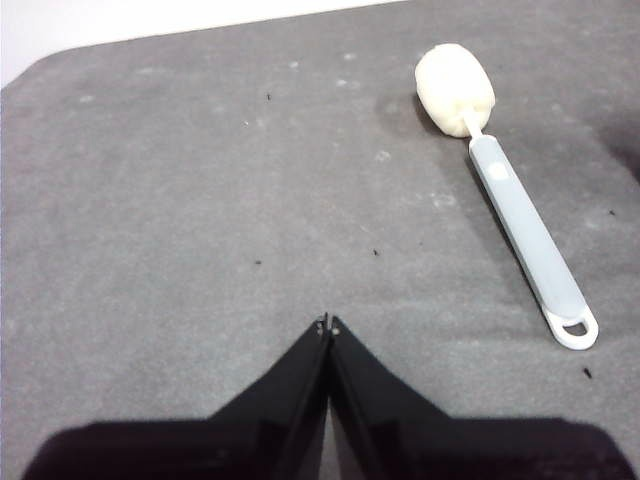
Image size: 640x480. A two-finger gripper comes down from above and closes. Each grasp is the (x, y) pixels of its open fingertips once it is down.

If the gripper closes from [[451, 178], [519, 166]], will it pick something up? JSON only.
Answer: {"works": true}

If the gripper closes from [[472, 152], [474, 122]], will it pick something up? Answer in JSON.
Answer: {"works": false, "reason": "too_narrow"}

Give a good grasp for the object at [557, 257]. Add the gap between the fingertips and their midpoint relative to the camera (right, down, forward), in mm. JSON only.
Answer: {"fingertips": [[450, 143], [498, 134]], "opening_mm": 37, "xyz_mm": [110, -76, 340]}

